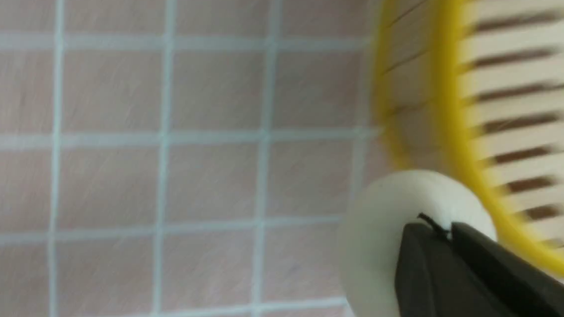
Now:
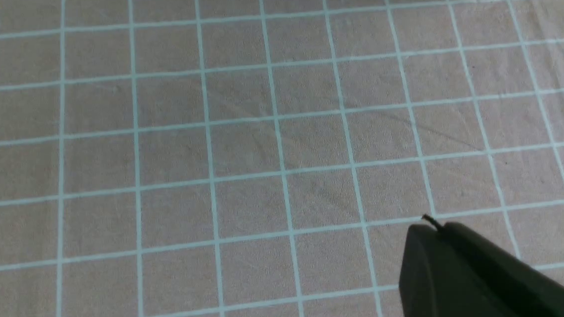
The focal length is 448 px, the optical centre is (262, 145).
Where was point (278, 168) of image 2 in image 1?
out of view
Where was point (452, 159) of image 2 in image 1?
out of view
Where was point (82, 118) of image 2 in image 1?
out of view
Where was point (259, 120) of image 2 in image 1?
out of view
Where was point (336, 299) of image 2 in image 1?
out of view
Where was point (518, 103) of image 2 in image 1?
out of view
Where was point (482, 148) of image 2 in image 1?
out of view
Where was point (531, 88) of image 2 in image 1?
out of view
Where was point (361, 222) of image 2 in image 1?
out of view
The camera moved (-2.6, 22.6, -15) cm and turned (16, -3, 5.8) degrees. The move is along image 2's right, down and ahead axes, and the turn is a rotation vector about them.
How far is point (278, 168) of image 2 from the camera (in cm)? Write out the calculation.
Match in image 1: out of view, so can't triangulate
Depth by eye ≈ 29.9 cm
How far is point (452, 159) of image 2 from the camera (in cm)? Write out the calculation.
Match in image 1: out of view, so can't triangulate
Depth by eye ≈ 30.5 cm
